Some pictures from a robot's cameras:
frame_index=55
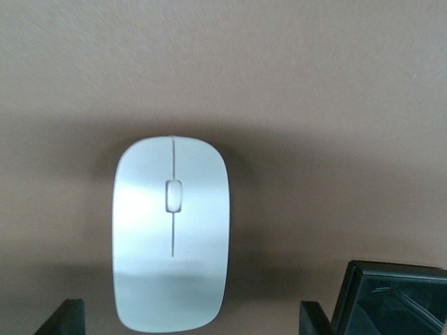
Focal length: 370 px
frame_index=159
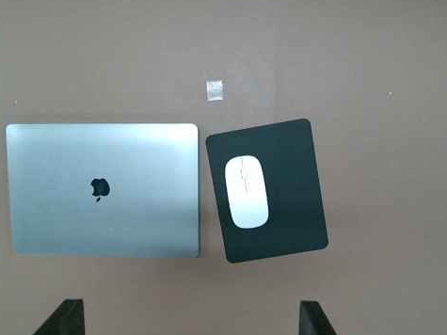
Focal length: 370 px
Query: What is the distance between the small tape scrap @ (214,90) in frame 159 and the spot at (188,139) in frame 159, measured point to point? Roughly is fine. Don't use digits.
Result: Eight centimetres
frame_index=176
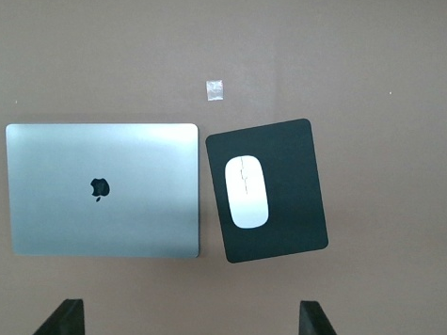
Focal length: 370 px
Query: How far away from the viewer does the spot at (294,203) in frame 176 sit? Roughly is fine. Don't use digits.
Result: Fifty-seven centimetres
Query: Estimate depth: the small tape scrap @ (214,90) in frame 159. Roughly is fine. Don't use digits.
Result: Fifty-six centimetres
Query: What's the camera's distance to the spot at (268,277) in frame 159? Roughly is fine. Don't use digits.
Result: Fifty-eight centimetres
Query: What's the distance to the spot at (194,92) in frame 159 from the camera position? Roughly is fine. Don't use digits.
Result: Fifty-six centimetres
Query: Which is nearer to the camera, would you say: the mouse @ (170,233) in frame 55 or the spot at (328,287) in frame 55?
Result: The mouse @ (170,233) in frame 55
